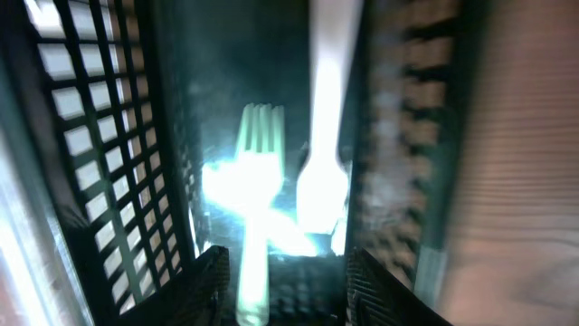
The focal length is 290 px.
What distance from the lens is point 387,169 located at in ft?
0.587

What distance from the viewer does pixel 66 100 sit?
0.302 feet

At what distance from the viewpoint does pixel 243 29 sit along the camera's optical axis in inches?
5.76

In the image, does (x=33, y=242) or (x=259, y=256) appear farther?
(x=259, y=256)

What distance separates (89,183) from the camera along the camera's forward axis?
0.102 m

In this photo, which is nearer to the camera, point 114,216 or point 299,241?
point 114,216

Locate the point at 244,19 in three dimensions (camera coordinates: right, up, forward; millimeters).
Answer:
(-21, 70, 145)

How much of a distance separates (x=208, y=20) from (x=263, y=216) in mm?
114

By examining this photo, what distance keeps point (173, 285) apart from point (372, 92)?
13.7 centimetres

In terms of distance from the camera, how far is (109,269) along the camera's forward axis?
112mm

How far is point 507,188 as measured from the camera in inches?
7.32

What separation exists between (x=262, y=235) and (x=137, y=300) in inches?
3.08

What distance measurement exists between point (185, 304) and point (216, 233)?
125mm

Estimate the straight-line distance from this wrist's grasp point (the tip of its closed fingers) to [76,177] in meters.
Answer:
0.075

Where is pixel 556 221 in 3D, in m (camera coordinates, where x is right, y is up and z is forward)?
(0.181, -0.040, 0.195)

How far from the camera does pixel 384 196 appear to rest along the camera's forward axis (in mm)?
185

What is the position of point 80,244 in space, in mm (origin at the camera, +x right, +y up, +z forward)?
(-69, -28, 98)

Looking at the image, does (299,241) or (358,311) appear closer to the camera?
(358,311)

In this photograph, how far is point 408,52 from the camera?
156 mm

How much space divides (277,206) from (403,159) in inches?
3.23

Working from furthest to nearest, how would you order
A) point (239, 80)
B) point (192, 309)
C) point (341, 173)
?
point (341, 173) > point (239, 80) > point (192, 309)

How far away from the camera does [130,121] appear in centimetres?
12.6

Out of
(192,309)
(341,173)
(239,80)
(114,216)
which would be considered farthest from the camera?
(341,173)

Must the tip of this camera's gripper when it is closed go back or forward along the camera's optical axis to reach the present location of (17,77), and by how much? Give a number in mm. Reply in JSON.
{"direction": "back", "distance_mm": 19}

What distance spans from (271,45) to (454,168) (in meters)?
0.132

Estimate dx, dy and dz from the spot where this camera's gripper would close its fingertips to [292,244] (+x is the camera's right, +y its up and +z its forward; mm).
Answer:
(4, -20, 98)

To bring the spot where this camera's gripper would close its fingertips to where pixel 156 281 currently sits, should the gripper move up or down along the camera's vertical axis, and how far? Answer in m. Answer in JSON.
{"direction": "down", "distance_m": 0.025}
